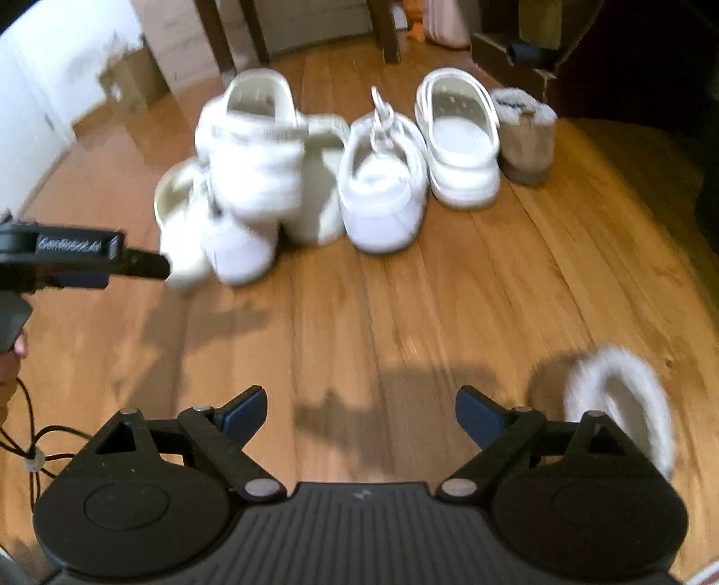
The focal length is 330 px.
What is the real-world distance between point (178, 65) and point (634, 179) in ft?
4.841

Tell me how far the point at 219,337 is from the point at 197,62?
1.258 m

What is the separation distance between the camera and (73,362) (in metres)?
0.350

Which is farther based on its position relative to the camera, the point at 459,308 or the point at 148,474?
the point at 459,308

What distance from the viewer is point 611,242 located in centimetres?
30.3

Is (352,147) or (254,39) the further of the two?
(254,39)

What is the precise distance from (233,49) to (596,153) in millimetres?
1193

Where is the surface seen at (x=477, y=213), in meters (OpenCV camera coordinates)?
(0.133, -0.111, 0.354)

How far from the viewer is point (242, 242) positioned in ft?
1.012

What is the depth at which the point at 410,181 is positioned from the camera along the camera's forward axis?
11.78 inches

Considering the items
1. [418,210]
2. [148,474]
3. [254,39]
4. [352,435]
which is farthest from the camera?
[254,39]

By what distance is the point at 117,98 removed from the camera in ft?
2.915

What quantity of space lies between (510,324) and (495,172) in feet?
0.579

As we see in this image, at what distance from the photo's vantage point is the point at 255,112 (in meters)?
0.330

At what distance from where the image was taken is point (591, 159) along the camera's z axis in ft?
1.257

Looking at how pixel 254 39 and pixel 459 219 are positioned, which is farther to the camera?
pixel 254 39

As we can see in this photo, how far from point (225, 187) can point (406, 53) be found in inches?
31.27

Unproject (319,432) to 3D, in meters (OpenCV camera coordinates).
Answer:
(-0.032, 0.097, 0.259)

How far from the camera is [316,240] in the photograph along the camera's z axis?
365mm

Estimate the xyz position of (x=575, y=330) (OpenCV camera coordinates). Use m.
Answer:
(0.197, 0.017, 0.263)

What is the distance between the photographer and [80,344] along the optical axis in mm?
365

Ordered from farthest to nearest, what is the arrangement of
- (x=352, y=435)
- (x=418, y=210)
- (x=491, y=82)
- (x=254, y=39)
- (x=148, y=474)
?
(x=254, y=39) > (x=491, y=82) > (x=418, y=210) > (x=352, y=435) > (x=148, y=474)

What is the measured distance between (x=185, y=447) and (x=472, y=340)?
0.246 m
